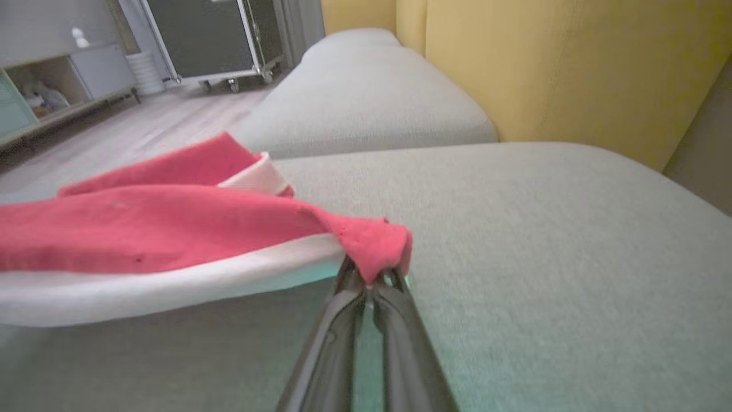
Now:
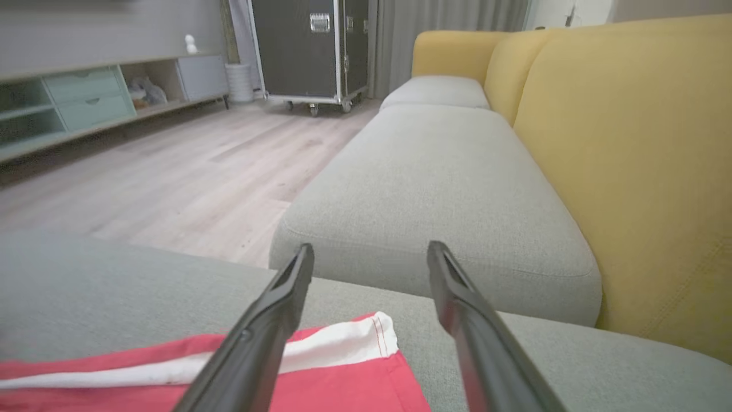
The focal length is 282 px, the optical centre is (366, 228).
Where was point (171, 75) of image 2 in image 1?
[67, 75]
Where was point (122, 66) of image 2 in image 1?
[8, 72]
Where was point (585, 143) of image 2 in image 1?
[472, 39]
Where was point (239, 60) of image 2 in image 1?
[139, 49]
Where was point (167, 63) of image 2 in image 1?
[58, 62]
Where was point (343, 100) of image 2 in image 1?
[263, 70]
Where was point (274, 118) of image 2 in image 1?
[194, 102]
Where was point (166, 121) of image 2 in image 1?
[74, 127]
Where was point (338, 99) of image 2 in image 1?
[257, 70]
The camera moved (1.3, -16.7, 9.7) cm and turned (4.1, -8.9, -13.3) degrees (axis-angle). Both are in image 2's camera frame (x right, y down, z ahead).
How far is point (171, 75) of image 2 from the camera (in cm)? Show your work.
In image 1: (67, 75)
Lens distortion: too large to triangulate
Depth by eye ~ 210.5 cm
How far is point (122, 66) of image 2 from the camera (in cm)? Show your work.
In image 1: (8, 72)
Lens distortion: too large to triangulate
Depth by eye ~ 194.0 cm
